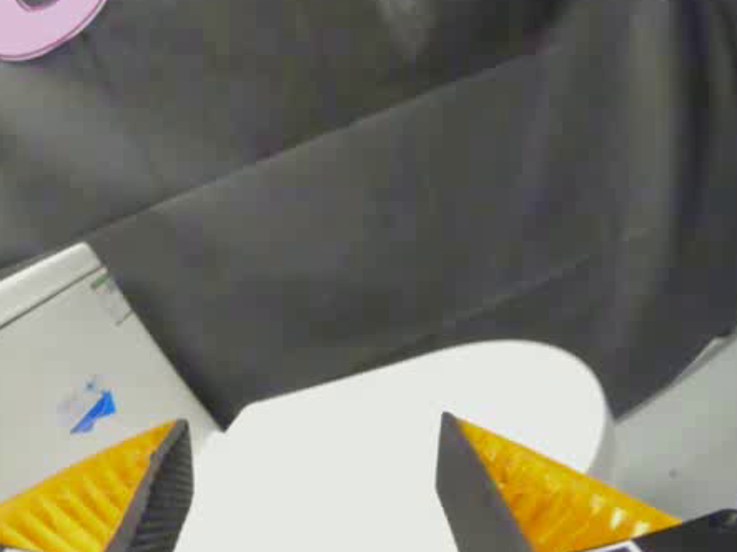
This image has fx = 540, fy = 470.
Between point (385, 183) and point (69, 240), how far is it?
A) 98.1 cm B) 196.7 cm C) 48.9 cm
C) 48.9 cm
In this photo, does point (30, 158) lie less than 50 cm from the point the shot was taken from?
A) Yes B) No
B) No
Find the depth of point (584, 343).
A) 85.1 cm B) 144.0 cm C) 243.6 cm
A) 85.1 cm
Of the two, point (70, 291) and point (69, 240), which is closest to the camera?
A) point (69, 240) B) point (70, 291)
B) point (70, 291)
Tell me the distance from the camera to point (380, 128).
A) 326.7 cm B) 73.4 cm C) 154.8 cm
B) 73.4 cm
